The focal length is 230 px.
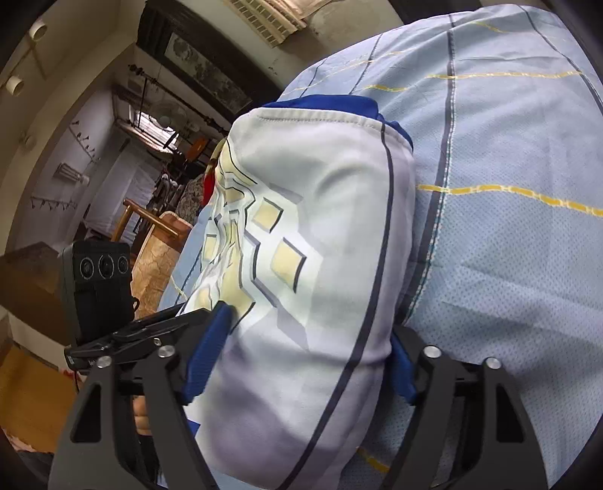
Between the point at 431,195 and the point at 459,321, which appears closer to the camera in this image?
the point at 459,321

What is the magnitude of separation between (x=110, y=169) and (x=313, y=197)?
4631 millimetres

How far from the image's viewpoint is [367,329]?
82mm

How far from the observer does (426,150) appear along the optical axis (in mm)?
143

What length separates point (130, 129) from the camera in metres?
2.67

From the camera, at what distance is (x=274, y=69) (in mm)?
1275

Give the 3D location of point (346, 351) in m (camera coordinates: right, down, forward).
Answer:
(0.018, 0.039, 0.080)

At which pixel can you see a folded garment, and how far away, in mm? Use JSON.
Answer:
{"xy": [309, 264], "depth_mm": 95}

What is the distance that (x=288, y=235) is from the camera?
0.11 m

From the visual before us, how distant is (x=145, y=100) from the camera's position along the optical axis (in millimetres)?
1818

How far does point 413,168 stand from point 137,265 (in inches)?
36.44

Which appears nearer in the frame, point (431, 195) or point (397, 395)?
point (397, 395)

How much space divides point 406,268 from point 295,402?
0.294 feet

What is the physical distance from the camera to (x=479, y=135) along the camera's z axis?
0.371 feet

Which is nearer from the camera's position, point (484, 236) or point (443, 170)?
point (484, 236)

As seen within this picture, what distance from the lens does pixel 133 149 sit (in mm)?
3128

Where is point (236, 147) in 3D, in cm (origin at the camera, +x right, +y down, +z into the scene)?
(-4.0, -6.4, 13.6)

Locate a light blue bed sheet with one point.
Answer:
(508, 245)

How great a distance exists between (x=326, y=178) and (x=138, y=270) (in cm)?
88.7
